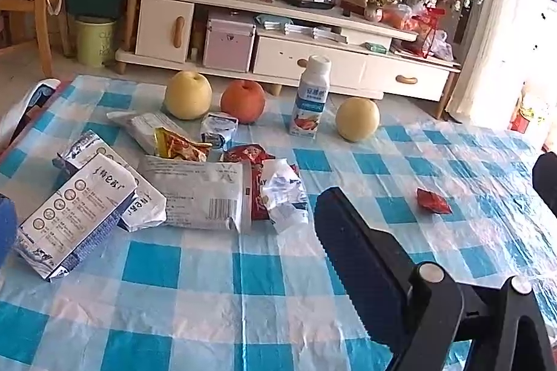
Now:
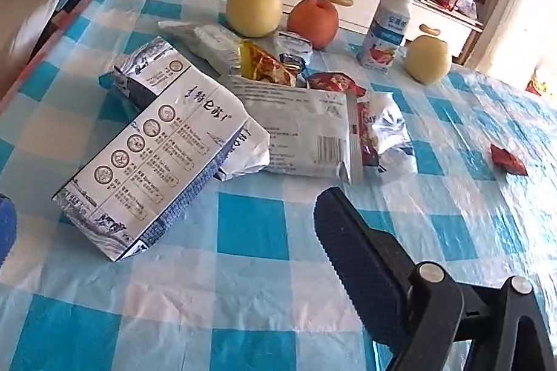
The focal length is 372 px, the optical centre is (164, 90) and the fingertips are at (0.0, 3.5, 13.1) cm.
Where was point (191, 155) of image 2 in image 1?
[95, 212]
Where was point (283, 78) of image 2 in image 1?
[192, 155]
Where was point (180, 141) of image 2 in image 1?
[88, 203]
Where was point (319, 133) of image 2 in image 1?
[211, 196]
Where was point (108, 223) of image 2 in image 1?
[41, 254]
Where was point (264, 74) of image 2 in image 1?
[177, 152]
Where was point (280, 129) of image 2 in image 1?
[179, 194]
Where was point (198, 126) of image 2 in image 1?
[101, 193]
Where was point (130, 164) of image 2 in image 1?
[55, 218]
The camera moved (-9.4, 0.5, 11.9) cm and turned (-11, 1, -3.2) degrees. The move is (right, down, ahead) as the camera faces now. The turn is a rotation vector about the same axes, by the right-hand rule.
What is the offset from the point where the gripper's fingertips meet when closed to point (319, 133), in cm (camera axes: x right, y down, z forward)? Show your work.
In image 1: (211, 196)
Lens distortion: too large to triangulate
Depth by eye ≈ 30.5 cm
Right of the camera ≈ 13.6 cm
Down from the camera ≈ 3.8 cm
Offset = (right, down, depth) - fingertips = (13.6, 3.8, 30.5) - (0.0, 3.5, 13.1) = (13.6, 0.3, 17.4) cm
Is that point where the fingertips would close? no
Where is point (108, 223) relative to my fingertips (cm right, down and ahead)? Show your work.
In image 1: (41, 254)
Lens distortion: too large to triangulate
Depth by eye ≈ 21.1 cm
Right of the camera ≈ -3.4 cm
Down from the camera ≈ 7.9 cm
Offset = (right, down, depth) - fingertips = (-3.4, 7.9, 21.1) - (0.0, 3.5, 13.1) = (-3.4, 4.4, 8.0) cm
Is that point where the fingertips would close? no
